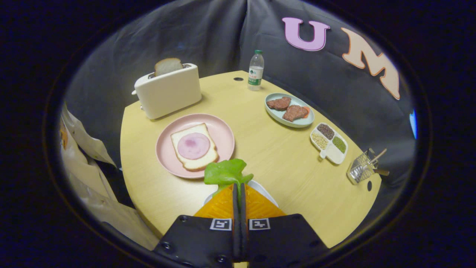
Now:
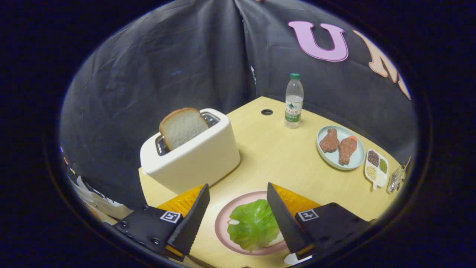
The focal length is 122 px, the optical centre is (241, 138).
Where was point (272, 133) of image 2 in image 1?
[233, 91]
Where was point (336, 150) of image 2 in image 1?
[283, 110]
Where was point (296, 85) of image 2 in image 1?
[258, 58]
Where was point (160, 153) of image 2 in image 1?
[149, 78]
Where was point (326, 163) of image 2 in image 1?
[268, 115]
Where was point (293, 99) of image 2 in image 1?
[254, 67]
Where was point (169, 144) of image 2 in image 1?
[156, 74]
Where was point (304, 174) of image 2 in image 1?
[245, 116]
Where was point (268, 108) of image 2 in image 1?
[241, 77]
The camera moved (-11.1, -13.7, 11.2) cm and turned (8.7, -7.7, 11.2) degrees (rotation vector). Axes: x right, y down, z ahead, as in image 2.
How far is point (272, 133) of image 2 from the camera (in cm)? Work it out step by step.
Match in image 1: (233, 91)
Lens distortion: too large to triangulate
Estimated depth ≈ 41.8 cm
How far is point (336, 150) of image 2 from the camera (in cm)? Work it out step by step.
Match in image 1: (283, 110)
Lens distortion: too large to triangulate
Estimated depth ≈ 30.5 cm
